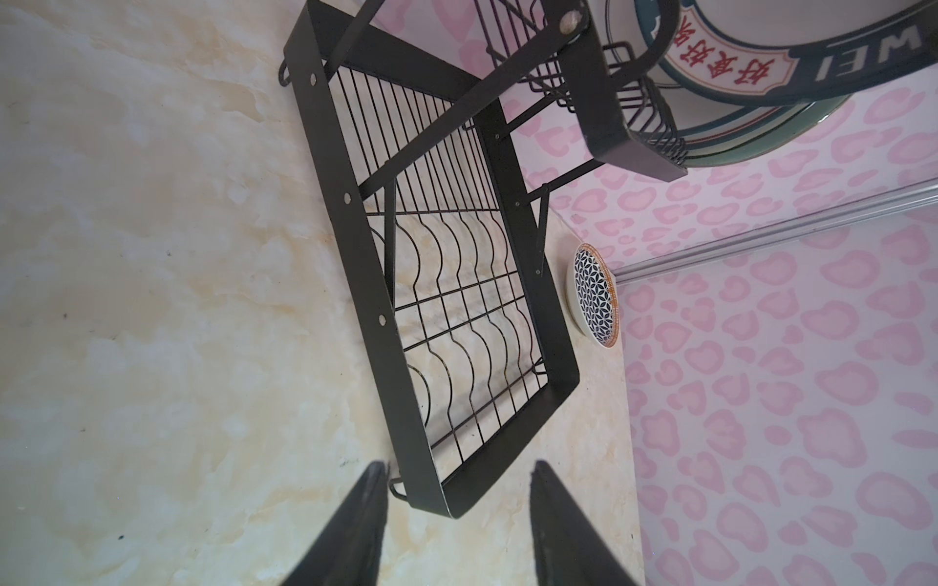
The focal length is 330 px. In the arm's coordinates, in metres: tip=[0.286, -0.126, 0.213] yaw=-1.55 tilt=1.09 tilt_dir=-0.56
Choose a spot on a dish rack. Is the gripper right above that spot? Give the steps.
Dish rack: at (363, 253)
Where the gripper would land: (245, 449)
Gap right in the picture ≈ 0.038 m
Gap up in the picture ≈ 0.133 m
Picture right, in the arm's axes = (cos(yaw), sin(yaw)) = (cos(-1.55), sin(-1.55)) = (0.021, -1.000)
Picture up, in the arm's axes = (-sin(yaw), cos(yaw)) = (1.000, 0.021)
Move = gap right · picture right + gap up · picture up = 0.038 · (0.021, -1.000) + 0.133 · (1.000, 0.021) = (0.134, -0.035) m
Goal = tip + move = (0.286, -0.126) + (0.134, -0.035) = (0.420, -0.161) m
Length of the move = √(0.134² + (-0.035)²) = 0.138 m
Lined up (within 0.02 m)? 0.138 ≥ 0.02, so no
